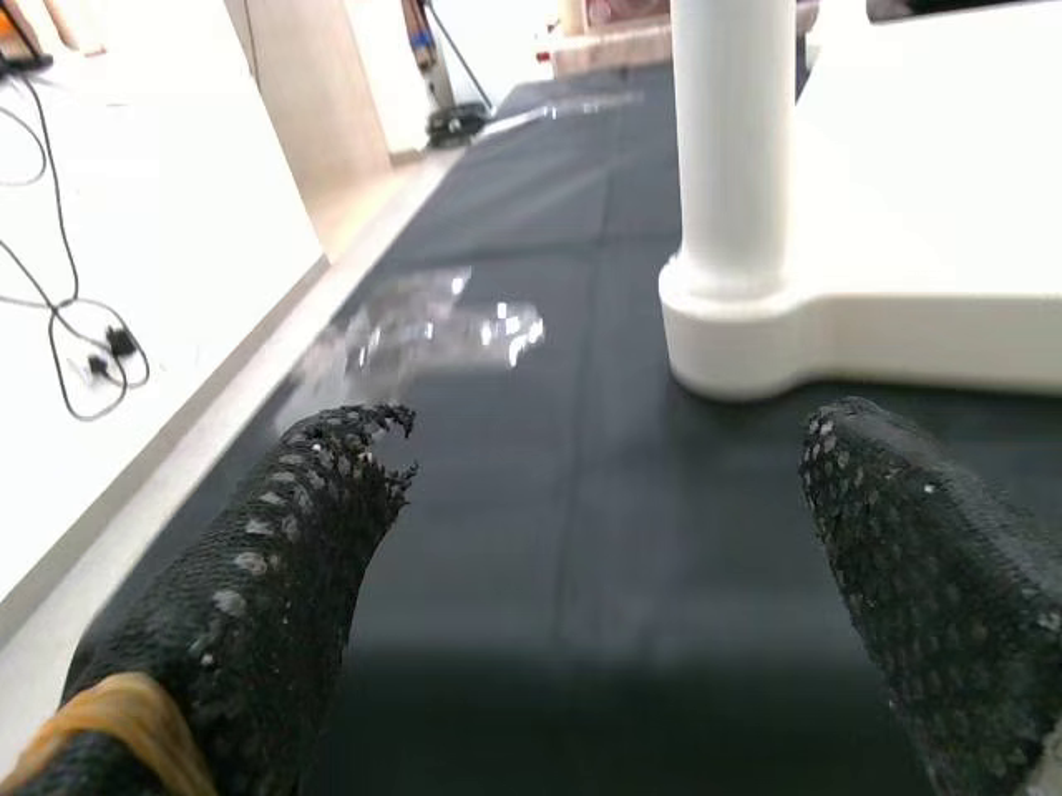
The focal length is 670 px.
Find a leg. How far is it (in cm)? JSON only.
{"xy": [730, 148], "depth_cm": 24.8}
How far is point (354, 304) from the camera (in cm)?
46.2
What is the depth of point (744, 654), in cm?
20.5
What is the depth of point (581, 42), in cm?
112.2
